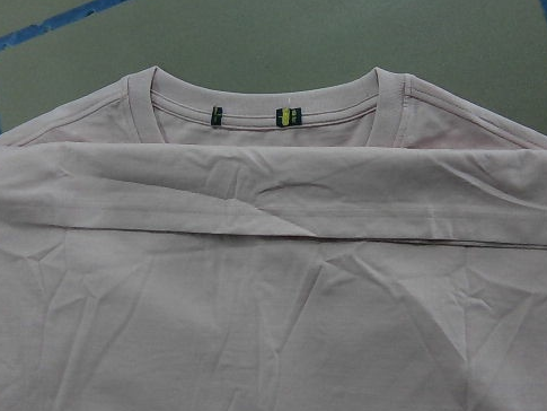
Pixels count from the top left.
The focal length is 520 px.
I want to know how far the spot at (341, 103) is from the camera. Answer: 13.2 in
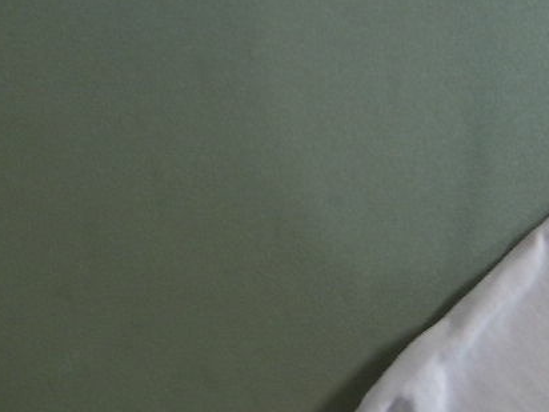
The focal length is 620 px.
I want to know how far the spot at (207, 219) is from the camera. Answer: 6.4 in
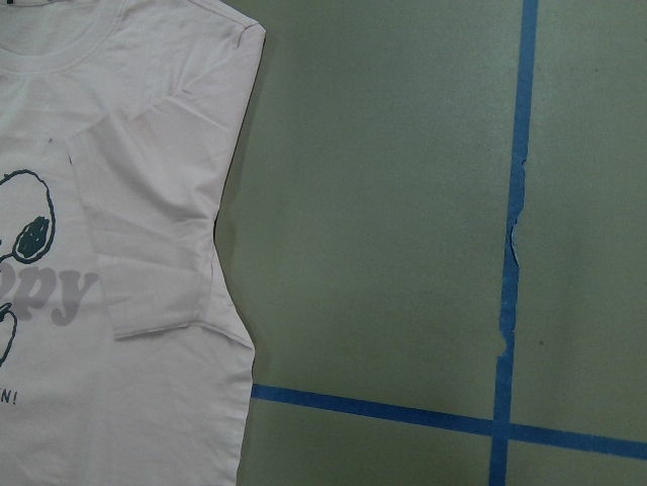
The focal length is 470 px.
I want to know how far the spot at (547, 129) is from the camera. Answer: 12.5 in
